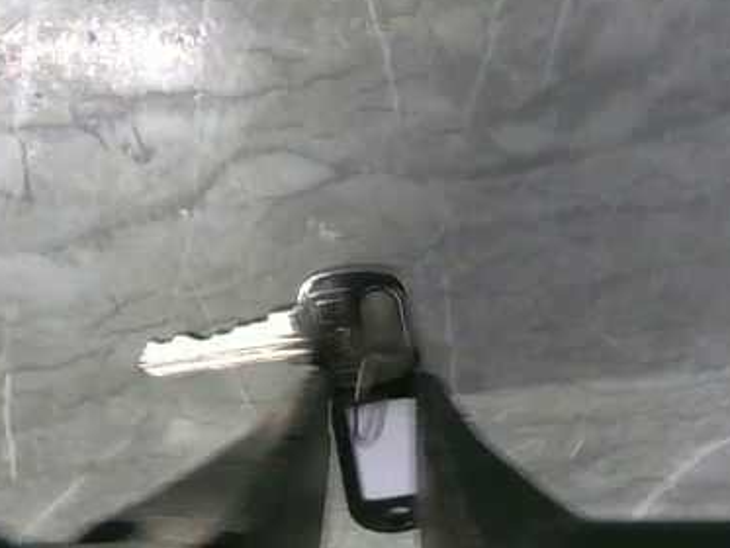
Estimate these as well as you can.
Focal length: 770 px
How far are the spot at pixel (132, 243) and the black tag at (378, 474) from each other? No need to be exact. Tell me briefly. Answer: Roughly 68 mm in a straight line.
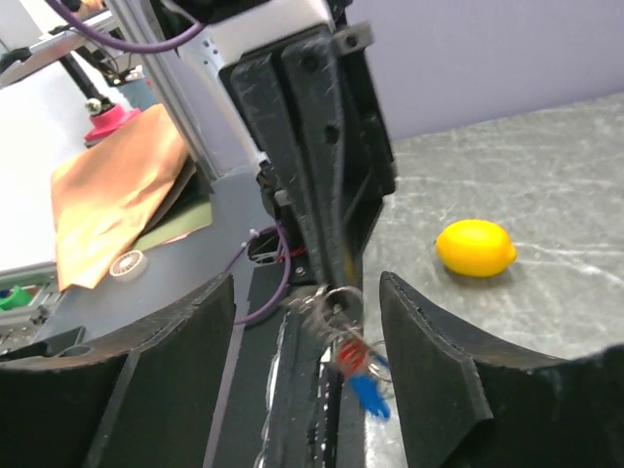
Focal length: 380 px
How far are the yellow lemon at (477, 247) and the red key at (350, 354) from each other? No need to be exact. Tell me briefly. Answer: Roughly 298 mm in a straight line.
